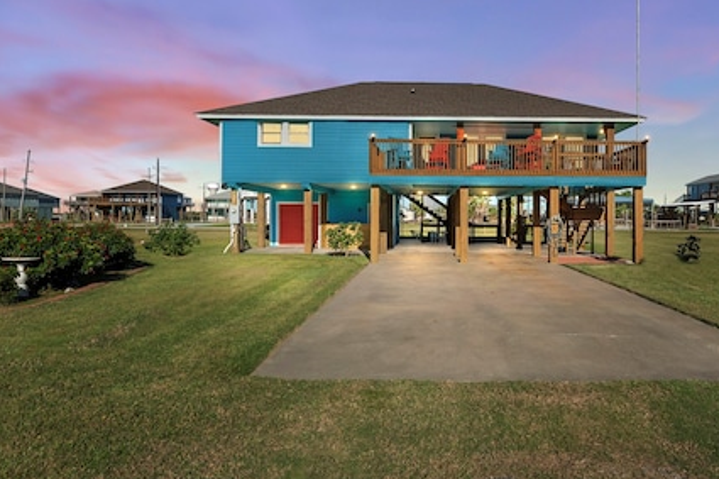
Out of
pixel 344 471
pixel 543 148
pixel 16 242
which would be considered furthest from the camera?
pixel 543 148

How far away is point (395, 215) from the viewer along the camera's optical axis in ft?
79.4

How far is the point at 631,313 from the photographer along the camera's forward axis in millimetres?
7303

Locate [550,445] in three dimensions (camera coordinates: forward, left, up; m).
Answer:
(3.34, -1.48, -1.59)

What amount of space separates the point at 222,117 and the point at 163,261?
259 inches

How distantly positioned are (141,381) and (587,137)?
67.0ft

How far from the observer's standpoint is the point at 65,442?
13.1ft

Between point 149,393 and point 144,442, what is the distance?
3.45ft

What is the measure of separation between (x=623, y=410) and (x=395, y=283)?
7.56 m

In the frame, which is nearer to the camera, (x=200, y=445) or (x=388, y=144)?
(x=200, y=445)

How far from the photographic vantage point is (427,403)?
4.23m

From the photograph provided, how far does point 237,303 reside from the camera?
9174mm

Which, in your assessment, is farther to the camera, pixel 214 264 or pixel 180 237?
pixel 180 237

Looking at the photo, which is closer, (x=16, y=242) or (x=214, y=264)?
(x=16, y=242)

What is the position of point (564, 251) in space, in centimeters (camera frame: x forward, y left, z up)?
(1817, -884, -51)

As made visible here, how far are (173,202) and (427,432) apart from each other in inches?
3436

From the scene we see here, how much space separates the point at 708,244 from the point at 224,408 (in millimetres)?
29502

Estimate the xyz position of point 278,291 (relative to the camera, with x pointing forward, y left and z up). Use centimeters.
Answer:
(1038, 169, -113)

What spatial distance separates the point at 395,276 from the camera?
486 inches

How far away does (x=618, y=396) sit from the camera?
13.5 feet

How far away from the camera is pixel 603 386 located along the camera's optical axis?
437cm

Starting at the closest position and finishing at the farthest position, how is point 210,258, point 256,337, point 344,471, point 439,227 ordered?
1. point 344,471
2. point 256,337
3. point 210,258
4. point 439,227

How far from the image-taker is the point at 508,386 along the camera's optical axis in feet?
14.8
